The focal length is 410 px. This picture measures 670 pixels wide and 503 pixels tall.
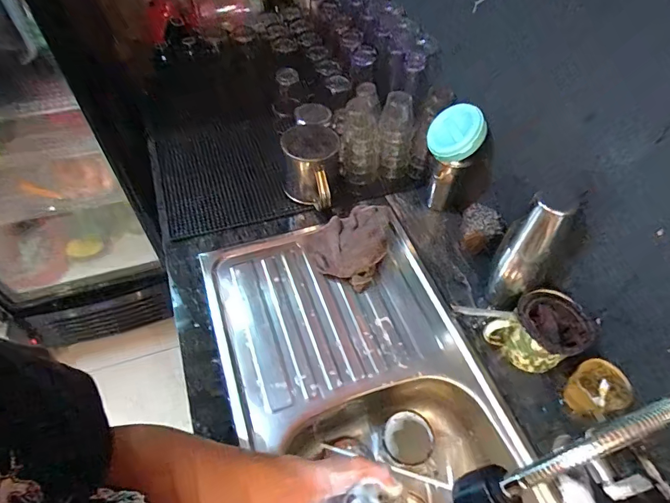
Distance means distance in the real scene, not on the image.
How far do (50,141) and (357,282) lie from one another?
2.737 feet

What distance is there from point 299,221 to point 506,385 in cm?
49.3

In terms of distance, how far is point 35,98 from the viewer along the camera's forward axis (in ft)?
2.85

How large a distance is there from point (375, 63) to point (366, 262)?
474mm

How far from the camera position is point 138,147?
1.10 m

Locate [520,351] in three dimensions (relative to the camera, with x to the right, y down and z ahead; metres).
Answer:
(0.293, 0.159, 0.650)

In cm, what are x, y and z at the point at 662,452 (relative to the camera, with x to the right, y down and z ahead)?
(45.7, 28.0, 57.5)

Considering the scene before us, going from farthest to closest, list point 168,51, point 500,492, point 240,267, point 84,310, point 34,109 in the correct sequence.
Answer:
point 84,310
point 168,51
point 34,109
point 240,267
point 500,492

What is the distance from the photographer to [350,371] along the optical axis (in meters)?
0.66

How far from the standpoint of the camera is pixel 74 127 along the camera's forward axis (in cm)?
98.5

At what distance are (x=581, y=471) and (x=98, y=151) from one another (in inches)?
47.05

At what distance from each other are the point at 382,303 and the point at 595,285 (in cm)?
33.0

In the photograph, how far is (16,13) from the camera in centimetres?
73.2

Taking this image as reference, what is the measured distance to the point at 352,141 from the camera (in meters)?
0.82

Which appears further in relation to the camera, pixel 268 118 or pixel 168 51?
pixel 168 51

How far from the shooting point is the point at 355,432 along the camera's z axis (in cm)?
69.9

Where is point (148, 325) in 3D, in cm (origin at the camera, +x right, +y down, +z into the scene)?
(-68.5, 27.3, 151.2)

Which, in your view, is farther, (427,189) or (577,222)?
(427,189)

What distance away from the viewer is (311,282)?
0.76m

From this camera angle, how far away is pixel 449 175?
0.81 m

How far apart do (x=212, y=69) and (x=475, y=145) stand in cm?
83.1

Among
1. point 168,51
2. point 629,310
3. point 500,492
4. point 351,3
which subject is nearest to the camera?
point 500,492

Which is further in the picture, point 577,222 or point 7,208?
point 7,208
